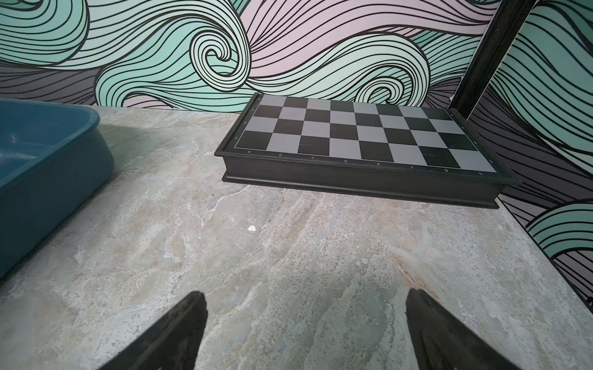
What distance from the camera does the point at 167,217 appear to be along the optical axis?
227 millimetres

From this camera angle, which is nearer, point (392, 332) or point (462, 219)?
point (392, 332)

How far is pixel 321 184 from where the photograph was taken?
0.266 meters

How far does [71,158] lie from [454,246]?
15.75 inches

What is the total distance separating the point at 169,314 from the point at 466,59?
539mm

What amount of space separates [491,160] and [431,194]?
3.39 inches

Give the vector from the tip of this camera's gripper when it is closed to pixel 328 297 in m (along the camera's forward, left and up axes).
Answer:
(0.083, -0.023, -0.041)

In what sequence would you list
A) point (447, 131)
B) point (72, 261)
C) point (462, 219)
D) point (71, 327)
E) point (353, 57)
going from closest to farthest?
point (71, 327)
point (72, 261)
point (462, 219)
point (447, 131)
point (353, 57)

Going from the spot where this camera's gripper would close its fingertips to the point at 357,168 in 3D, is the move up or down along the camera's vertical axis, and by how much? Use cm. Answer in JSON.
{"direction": "up", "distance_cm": 6.7}

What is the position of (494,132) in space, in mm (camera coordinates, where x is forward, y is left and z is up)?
(351, -328, 81)

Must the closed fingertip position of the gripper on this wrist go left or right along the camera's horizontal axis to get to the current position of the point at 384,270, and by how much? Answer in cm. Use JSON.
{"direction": "right", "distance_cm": 8.0}

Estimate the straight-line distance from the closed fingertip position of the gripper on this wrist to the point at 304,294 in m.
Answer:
0.093

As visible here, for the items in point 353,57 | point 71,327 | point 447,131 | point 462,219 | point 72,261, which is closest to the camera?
point 71,327

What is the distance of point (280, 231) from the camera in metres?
0.223

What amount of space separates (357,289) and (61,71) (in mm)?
623

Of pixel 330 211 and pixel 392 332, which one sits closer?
pixel 392 332

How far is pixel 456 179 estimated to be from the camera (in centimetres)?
24.2

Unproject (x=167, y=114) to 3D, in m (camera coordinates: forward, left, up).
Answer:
(0.387, 0.249, 0.120)

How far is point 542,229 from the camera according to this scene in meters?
0.276

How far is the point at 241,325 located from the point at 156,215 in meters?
0.149

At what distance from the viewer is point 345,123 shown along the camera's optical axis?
1.026 ft

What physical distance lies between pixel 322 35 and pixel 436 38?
201 millimetres

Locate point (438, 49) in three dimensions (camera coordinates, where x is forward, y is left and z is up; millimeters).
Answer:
(378, -251, 228)

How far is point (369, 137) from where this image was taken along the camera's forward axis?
0.953ft

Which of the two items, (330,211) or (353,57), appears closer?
(330,211)

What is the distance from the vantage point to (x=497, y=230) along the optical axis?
0.236 metres

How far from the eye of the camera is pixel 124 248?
7.92 inches
